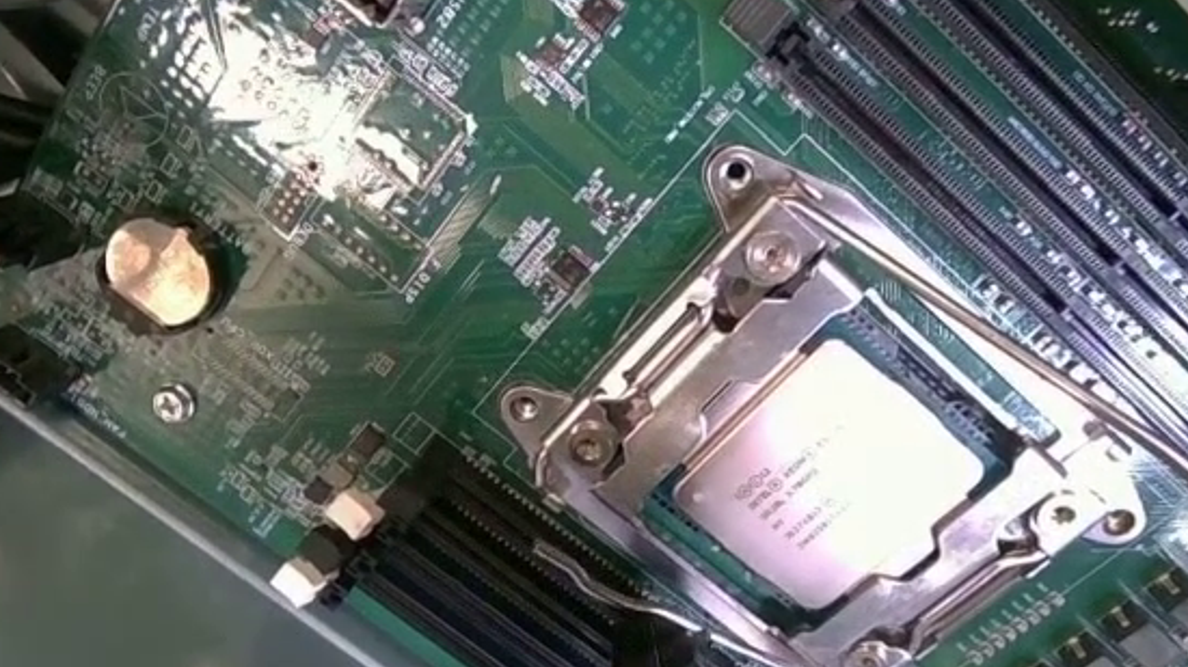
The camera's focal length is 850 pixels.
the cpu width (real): 4.3 centimetres
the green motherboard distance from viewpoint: 14.2 centimetres
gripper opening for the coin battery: 2.1 centimetres
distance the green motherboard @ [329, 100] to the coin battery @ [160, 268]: 4.4 centimetres
